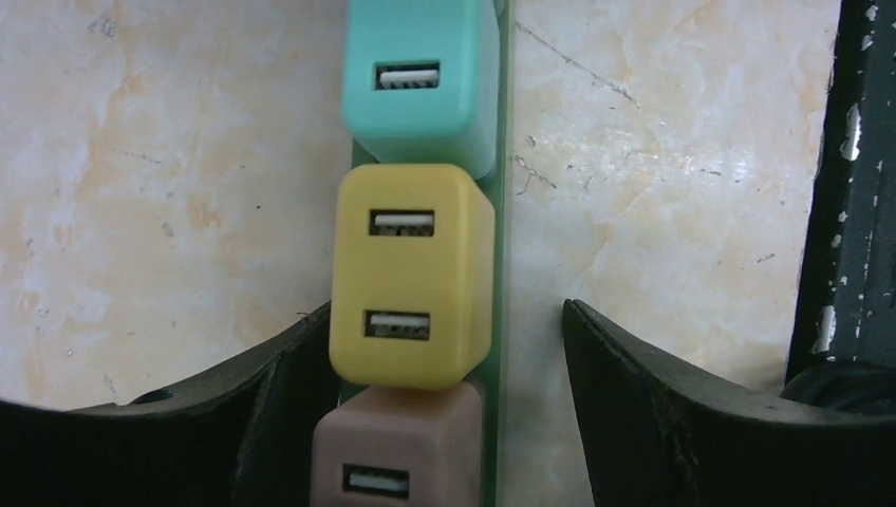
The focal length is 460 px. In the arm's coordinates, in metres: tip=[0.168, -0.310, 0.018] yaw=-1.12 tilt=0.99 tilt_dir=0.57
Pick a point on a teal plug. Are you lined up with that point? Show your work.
Teal plug: pixel (421, 42)
Going straight down, the gripper lands at: (455, 312)
Gap right in the picture ≈ 0.007 m (as if seen from straight overhead; perspective puts the point's pixel left of the landing spot)
Gap up in the picture ≈ 0.050 m
Picture right, in the arm's axes = (cos(yaw), sin(yaw)) = (cos(-1.12), sin(-1.12)) = (0.436, -0.900)
Picture up, in the arm's axes = (-sin(yaw), cos(yaw)) = (0.900, 0.436)
Move = gap right × picture right + gap up × picture up = 0.007 × (0.436, -0.900) + 0.050 × (0.900, 0.436) = (0.048, 0.015) m
Goal = tip + move = (0.168, -0.310) + (0.048, 0.015) = (0.216, -0.295) m
Distance to move = √(0.048² + 0.015²) = 0.050 m
Lined up (within 0.02 m)? 0.050 ≥ 0.02, so no
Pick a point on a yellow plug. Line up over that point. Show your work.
Yellow plug: pixel (415, 216)
Going straight down, the gripper lands at: (455, 312)
Gap right in the picture ≈ 0.006 m (as if seen from straight overhead; perspective puts the point's pixel left of the landing spot)
Gap up in the picture ≈ 0.018 m
Picture right, in the arm's axes = (cos(yaw), sin(yaw)) = (cos(-1.12), sin(-1.12)) = (0.436, -0.900)
Picture up, in the arm's axes = (-sin(yaw), cos(yaw)) = (0.900, 0.436)
Move = gap right × picture right + gap up × picture up = 0.006 × (0.436, -0.900) + 0.018 × (0.900, 0.436) = (0.019, 0.002) m
Goal = tip + move = (0.168, -0.310) + (0.019, 0.002) = (0.187, -0.308) m
Distance to move = √(0.019² + 0.002²) = 0.019 m
Lined up already (within 0.02 m)? 0.019 < 0.02, so yes
